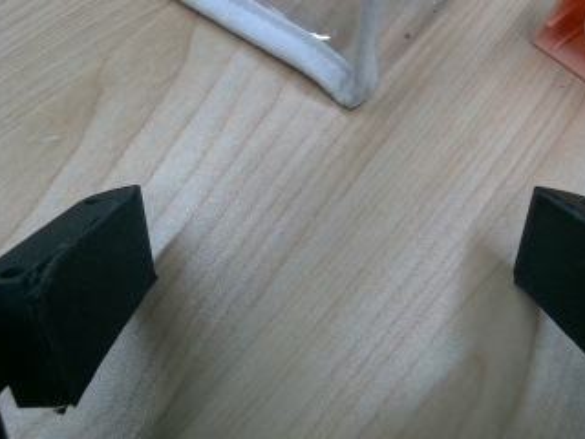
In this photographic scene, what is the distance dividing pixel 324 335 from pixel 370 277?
0.71 inches

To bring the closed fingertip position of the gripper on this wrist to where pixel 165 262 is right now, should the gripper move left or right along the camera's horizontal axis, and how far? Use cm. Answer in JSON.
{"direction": "left", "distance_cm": 4.1}

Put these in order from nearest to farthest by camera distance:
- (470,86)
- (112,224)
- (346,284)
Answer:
(112,224) < (346,284) < (470,86)

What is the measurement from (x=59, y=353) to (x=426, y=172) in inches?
3.62

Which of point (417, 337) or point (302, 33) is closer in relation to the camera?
point (417, 337)

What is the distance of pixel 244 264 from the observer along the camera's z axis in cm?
10.0

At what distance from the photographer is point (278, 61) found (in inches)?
4.82

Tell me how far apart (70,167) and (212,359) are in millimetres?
65

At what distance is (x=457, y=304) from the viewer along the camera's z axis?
0.10 metres

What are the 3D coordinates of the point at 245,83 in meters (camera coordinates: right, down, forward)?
(-0.014, -0.041, 0.120)

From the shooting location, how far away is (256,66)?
0.399 ft

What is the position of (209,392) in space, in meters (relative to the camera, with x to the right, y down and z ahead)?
(-0.018, 0.039, 0.089)

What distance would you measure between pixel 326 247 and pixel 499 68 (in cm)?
8.0

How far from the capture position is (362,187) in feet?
0.35

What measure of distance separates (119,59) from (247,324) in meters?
0.09

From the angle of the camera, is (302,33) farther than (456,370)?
Yes

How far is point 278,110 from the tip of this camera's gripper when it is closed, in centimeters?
3.1

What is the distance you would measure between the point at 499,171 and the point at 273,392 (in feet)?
0.27

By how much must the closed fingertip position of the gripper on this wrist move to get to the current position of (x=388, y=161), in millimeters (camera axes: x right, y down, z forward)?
(17, -11, 2)

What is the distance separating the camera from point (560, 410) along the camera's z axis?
0.283 ft

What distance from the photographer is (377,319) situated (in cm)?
9.4

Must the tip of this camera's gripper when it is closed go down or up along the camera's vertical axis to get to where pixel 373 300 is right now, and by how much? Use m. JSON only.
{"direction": "down", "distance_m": 0.024}

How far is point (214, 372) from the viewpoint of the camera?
9.1 cm

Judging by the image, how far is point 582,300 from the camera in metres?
0.07

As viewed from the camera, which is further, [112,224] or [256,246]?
[256,246]

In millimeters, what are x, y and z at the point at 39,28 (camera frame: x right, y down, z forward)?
(-80, -61, 128)

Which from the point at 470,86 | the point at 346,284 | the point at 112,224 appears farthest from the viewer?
the point at 470,86
